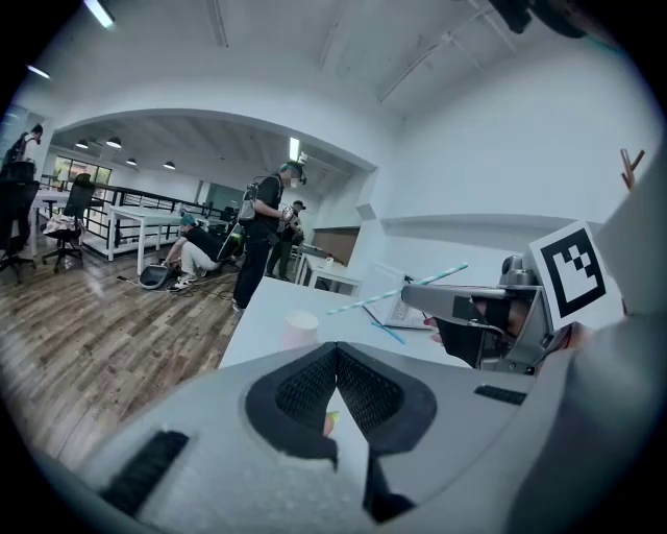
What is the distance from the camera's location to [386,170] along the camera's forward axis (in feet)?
5.58

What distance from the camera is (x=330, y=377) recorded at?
9.4cm

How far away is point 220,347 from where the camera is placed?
1.01m

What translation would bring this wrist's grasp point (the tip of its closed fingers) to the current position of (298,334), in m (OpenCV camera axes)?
(-0.082, 0.091, 0.205)

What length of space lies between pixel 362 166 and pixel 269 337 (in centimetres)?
217.9

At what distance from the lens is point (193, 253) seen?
164.2 centimetres

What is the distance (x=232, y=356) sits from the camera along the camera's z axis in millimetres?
265

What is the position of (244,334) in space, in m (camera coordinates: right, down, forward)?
(-0.221, 0.168, 0.342)

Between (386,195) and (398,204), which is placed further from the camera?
(386,195)

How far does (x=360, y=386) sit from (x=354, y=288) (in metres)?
1.75

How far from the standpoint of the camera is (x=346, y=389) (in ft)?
0.29

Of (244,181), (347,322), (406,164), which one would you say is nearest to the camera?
(347,322)

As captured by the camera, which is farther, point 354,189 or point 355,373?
point 354,189

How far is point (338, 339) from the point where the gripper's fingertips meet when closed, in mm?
402

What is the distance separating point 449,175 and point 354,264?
142.7cm

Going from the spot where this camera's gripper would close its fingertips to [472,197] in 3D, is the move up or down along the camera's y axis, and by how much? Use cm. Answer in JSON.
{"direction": "up", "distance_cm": 50.8}

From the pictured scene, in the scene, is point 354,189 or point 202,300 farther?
point 354,189

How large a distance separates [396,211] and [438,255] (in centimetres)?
67.2

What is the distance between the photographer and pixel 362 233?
2075 mm

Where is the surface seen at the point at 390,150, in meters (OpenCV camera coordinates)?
(0.753, -1.538, 1.745)

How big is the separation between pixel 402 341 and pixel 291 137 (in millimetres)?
2293

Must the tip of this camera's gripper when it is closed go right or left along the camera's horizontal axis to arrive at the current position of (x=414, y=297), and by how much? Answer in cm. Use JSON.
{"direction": "right", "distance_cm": 8.0}

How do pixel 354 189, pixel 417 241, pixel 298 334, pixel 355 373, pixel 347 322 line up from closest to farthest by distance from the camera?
pixel 355 373, pixel 298 334, pixel 347 322, pixel 417 241, pixel 354 189

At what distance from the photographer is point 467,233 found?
0.89 meters

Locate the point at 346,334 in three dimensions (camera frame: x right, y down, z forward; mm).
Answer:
(45, 235, 518)

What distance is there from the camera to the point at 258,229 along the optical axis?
4.605 ft

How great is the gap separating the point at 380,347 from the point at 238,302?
1641 mm
